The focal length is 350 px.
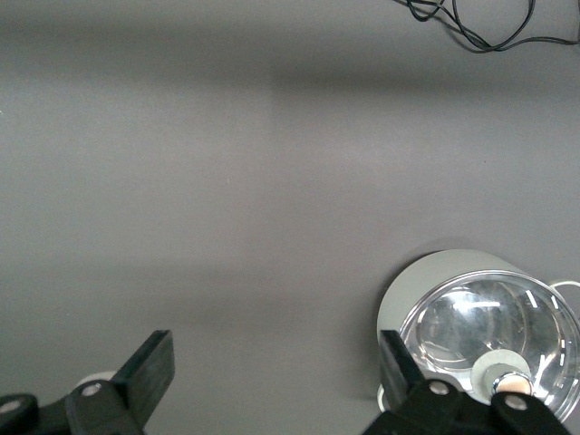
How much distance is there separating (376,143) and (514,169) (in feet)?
0.725

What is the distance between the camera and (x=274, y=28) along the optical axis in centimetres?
54.4

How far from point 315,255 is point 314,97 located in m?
0.253

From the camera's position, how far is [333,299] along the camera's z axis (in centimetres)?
58.7

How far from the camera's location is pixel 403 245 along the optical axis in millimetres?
571

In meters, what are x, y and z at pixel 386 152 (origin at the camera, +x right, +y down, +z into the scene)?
(0.149, -0.105, 0.557)

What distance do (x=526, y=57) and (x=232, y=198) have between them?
50.7cm

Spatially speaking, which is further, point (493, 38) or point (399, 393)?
point (493, 38)

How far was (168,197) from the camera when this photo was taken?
0.581m

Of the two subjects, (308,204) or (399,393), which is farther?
(308,204)

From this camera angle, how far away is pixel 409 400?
0.099 metres

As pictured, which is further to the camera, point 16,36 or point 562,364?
point 16,36

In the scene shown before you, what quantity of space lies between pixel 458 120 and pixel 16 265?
2.555 feet

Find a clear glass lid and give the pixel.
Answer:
(493, 330)

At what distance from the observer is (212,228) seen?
0.584m

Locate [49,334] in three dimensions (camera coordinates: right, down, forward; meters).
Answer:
(-0.432, 0.206, 0.617)

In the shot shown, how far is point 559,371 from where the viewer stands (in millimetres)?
480

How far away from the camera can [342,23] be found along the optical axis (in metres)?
0.538
